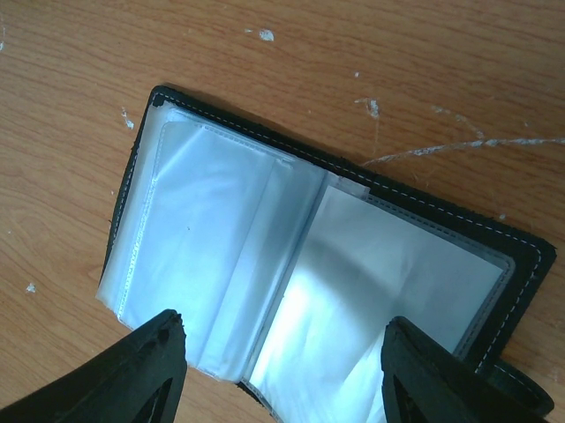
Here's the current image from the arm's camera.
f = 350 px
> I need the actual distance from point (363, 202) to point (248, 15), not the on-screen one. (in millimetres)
Measured point to point, point (363, 202) and point (248, 15) are 83 millimetres apart.
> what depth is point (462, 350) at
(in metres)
Seen from the camera, point (462, 350) lies at a depth of 0.097 metres.
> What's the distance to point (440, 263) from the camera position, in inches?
The camera is separated from point (440, 263) by 4.1 inches.
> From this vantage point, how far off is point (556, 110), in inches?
Point (556, 110) sits 4.0 inches from the camera.
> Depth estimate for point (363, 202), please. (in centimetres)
Along the camera's viewing axis, point (363, 202) is 11.5 centimetres out.
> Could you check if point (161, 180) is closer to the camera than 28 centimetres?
Yes
